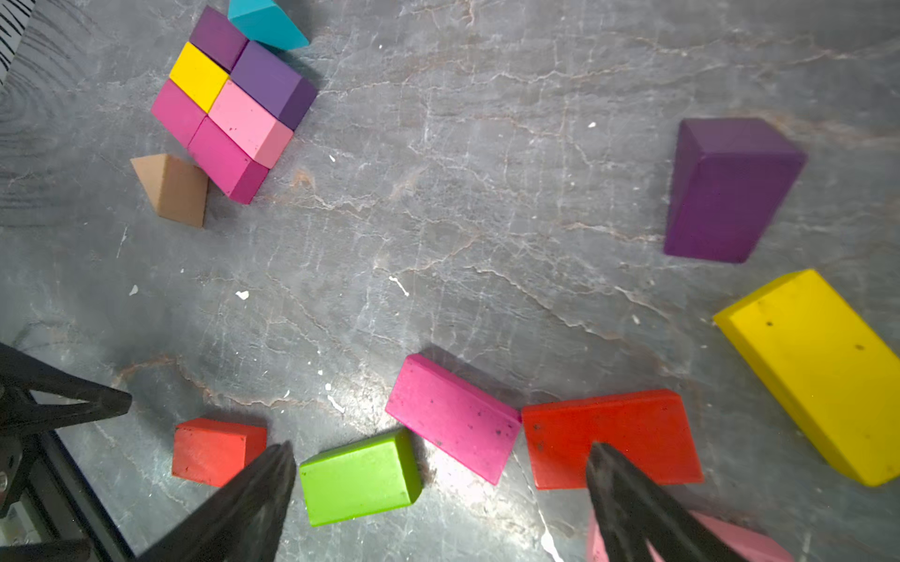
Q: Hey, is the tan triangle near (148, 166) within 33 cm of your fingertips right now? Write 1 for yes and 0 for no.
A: 1
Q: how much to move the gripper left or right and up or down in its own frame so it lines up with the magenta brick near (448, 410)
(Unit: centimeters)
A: Right by 0.3 cm, down by 2.7 cm
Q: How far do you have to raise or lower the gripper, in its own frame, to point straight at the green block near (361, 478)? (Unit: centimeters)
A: Down by 6.3 cm
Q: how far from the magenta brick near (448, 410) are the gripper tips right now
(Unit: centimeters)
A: 5.0 cm
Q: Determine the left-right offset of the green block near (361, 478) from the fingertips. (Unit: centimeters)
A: Left by 4.0 cm
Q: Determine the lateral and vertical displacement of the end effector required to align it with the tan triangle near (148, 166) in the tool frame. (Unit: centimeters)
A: Left by 20.2 cm, up by 5.6 cm
